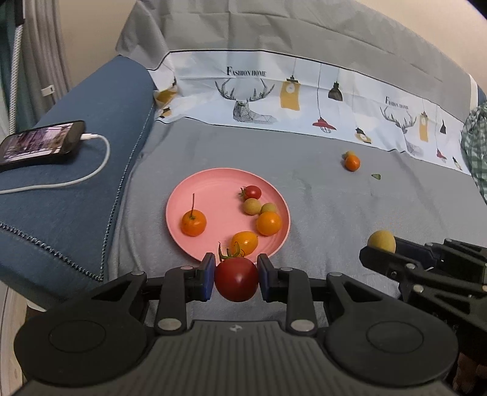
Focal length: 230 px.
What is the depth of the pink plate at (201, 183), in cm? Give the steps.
Physical size ≈ 20.0 cm
Opposite edges: (166, 215), (289, 215)
Size in the image = 289 - 166 = 123 px
Distance from the camera = focal length · physical size / size in the image = 230 · 20.0 / 123 = 37.4 cm
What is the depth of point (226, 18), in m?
0.494
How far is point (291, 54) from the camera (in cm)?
57.5
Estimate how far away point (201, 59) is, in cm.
56.8
